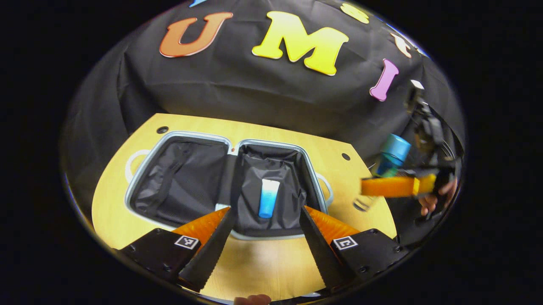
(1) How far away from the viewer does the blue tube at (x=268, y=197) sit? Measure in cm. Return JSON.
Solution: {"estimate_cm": 32}
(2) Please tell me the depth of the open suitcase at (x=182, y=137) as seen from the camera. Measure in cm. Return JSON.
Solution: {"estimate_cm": 35}
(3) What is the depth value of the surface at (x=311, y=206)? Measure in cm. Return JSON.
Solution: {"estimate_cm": 31}
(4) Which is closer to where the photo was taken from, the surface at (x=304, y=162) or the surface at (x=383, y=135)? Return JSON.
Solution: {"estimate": "surface at (x=304, y=162)"}
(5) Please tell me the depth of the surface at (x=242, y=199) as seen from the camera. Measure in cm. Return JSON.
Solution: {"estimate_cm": 30}
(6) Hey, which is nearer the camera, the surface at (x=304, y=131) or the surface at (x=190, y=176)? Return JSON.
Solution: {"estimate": "surface at (x=190, y=176)"}
